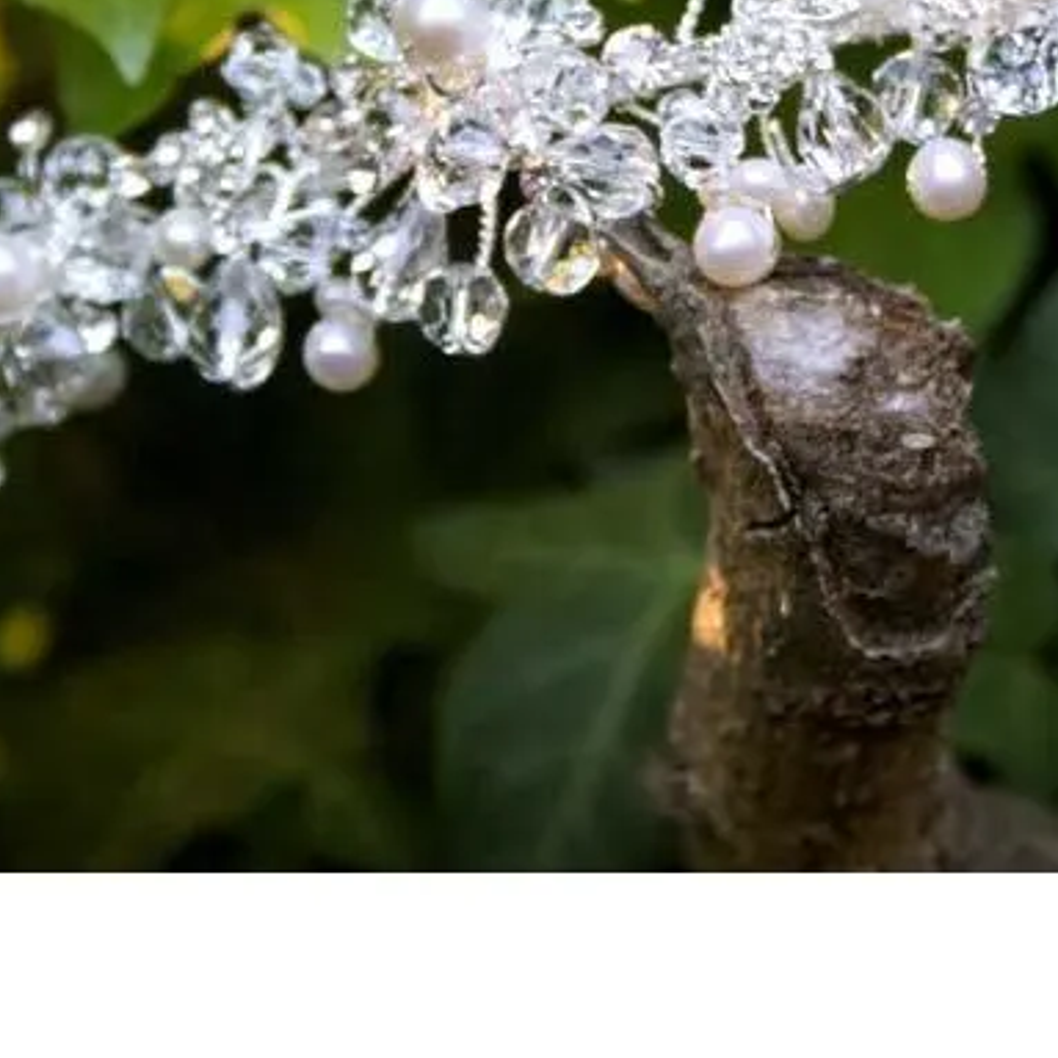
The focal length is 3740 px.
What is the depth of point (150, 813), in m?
0.37
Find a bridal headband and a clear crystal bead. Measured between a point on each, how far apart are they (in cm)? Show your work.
Bridal headband: at (691, 106), depth ~ 28.9 cm
Clear crystal bead: at (236, 327), depth ~ 30.5 cm
Gap in the image plane ~ 4.1 cm
Depth gap = 30.5 - 28.9 = 1.6 cm
Total distance = sqrt(gap in the image plane**2 + depth gap**2) = sqrt(4.1**2 + 1.6**2) = 4.4 cm
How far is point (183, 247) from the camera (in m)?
0.31
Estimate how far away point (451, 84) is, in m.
0.29
